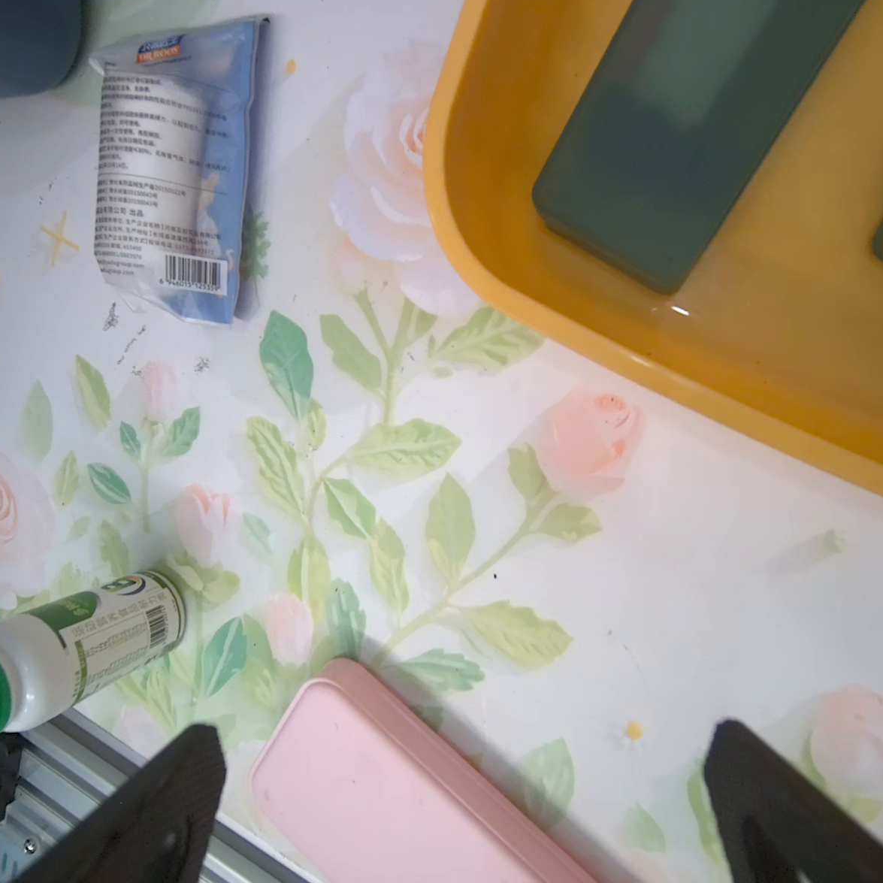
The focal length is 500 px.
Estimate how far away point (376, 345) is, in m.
0.254
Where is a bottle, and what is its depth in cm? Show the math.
Position in the image: (41, 659)
Edges: (24, 611), (69, 707)
Size in pixels = √((69 − 24)² + (707 − 611)²) = 106 px
Real size ≈ 4.7 cm
Depth = focal length × real size / size in pixels = 500 × 4.7 / 106 = 22.2 cm
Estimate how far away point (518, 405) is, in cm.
23.7
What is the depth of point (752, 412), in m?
0.145
